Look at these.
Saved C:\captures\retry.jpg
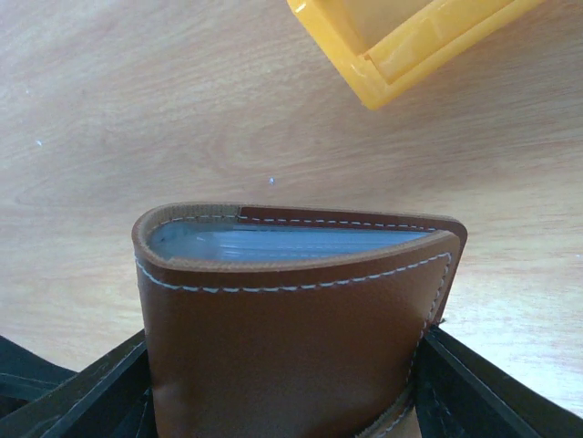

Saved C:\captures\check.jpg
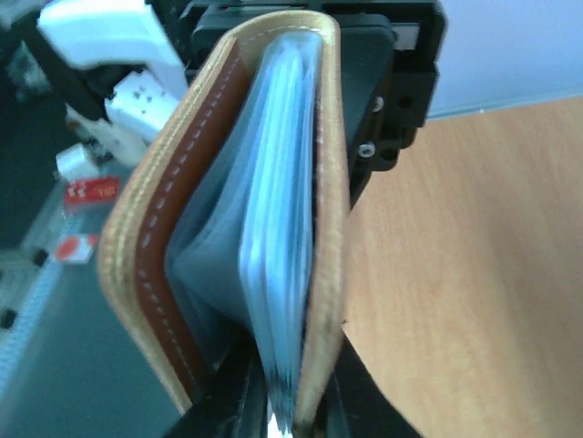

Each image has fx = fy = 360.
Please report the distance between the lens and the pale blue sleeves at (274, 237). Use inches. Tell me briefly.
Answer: About 2.3 inches from the camera.
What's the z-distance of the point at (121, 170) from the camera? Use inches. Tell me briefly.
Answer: Around 29.1 inches.
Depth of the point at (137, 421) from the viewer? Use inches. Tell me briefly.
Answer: Around 17.1 inches.
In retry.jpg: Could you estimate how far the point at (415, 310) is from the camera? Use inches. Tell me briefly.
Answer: It's about 3.0 inches away.
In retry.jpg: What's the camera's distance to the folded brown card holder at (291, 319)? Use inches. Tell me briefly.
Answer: 2.5 inches or so.
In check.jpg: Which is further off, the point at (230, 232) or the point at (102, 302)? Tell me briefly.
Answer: The point at (102, 302), I'd say.
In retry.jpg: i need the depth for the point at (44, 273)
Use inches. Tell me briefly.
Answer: That's 15.3 inches.
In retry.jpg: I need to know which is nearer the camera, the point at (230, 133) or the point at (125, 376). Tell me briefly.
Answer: Looks like the point at (125, 376).
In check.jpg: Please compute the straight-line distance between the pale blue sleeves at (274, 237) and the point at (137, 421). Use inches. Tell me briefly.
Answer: Straight line: 19.1 inches.
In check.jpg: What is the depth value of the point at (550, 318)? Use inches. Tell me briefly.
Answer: It's roughly 15.2 inches from the lens.
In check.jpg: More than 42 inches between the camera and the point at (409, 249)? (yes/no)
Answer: no
